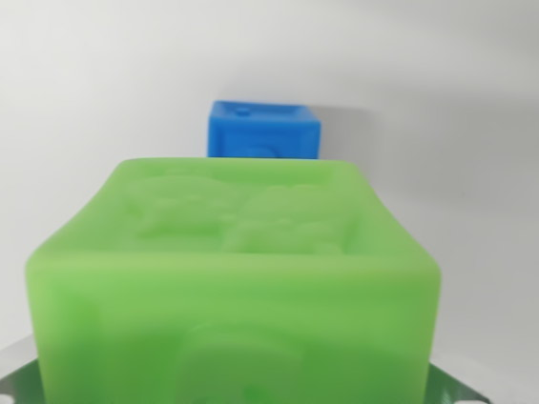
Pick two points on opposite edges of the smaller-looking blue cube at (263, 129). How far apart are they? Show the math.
Physical size ≈ 5.3 cm
Opposite edges: (208, 128), (320, 131)
Size in pixels = √((320 - 208)² + (131 - 128)²) = 112 px
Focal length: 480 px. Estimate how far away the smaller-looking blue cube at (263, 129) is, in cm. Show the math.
Distance = focal length × physical size / size in pixels = 480 × 5.3 / 112 = 22.7 cm
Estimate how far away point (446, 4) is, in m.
0.261
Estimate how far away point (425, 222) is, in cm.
29.6
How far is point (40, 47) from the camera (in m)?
0.267
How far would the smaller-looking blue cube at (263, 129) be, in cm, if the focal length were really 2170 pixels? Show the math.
Distance = focal length × physical size / size in pixels = 2170 × 5.3 / 112 = 102.7 cm
